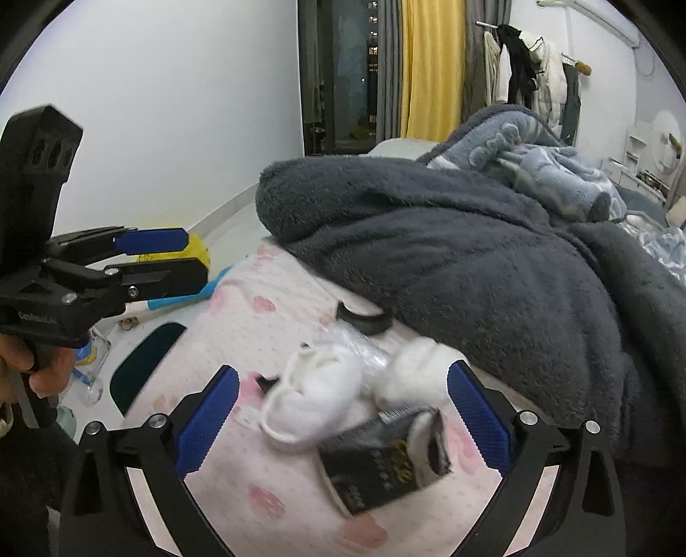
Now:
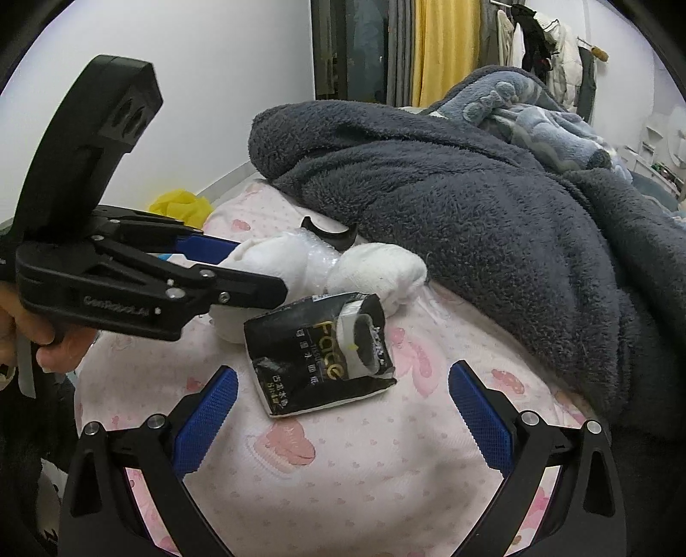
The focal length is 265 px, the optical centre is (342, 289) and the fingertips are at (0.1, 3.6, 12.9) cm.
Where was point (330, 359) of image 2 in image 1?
[400, 466]
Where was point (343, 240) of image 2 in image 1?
[376, 322]
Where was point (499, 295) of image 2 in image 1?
[526, 376]
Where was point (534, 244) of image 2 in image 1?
[558, 328]
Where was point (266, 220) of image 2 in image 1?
[292, 299]
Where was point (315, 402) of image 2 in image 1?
[386, 498]
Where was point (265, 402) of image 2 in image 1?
[342, 506]
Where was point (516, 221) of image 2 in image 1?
[542, 305]
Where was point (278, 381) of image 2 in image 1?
[354, 490]
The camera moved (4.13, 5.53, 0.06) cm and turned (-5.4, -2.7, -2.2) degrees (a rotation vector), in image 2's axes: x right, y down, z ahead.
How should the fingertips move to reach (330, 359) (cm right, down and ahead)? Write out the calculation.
Same point in image 1: (400, 466)
Lens distortion: too large to triangulate
Depth by eye ≈ 12.8 cm
Right of the camera = (x − centre x) × depth ÷ focal length = (330 − 342) × 12.8 ÷ 265 = -0.6 cm
Down from the camera = (y − centre y) × depth ÷ focal length = (359 − 289) × 12.8 ÷ 265 = 3.4 cm
Offset = (right, down, depth) − fingertips = (-0.6, 3.4, 12.8) − (0.1, 3.6, 12.9) = (-0.7, -0.2, -0.1) cm
Between the fingers? yes
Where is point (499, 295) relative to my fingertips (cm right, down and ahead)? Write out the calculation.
Same point in image 1: (526, 376)
Lens distortion: too large to triangulate
Depth by eye ≈ 16.0 cm
Right of the camera ≈ 10.9 cm
Down from the camera ≈ 0.5 cm
Offset = (right, down, depth) − fingertips = (10.9, 0.5, 16.0) − (0.1, 3.6, 12.9) = (10.8, -3.1, 3.1) cm
Between the fingers? no
